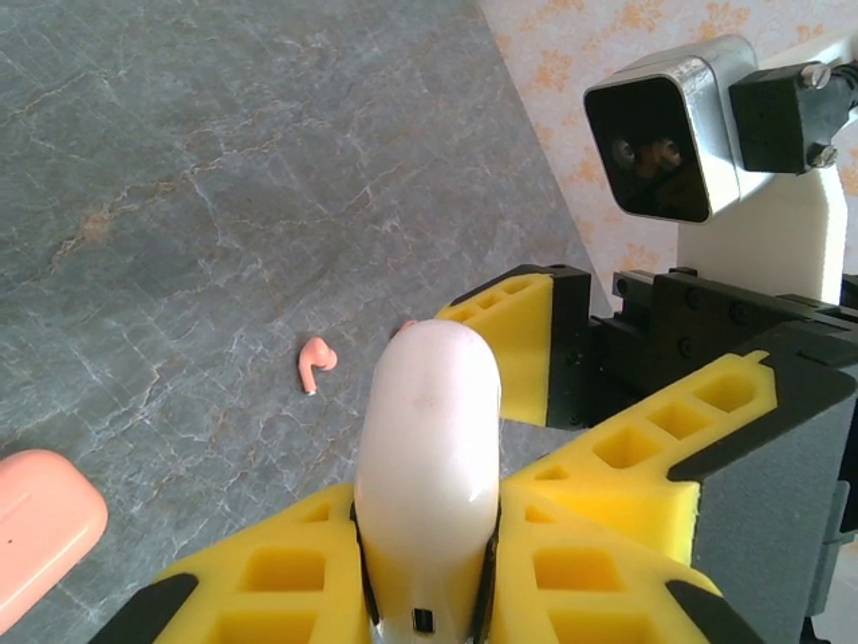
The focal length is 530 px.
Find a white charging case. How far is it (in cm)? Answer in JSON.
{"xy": [429, 443], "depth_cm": 6.9}
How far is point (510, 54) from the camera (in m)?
0.73
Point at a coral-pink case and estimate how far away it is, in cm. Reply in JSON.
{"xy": [40, 544], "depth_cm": 18.0}
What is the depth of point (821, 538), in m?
0.10
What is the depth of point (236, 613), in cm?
5.7
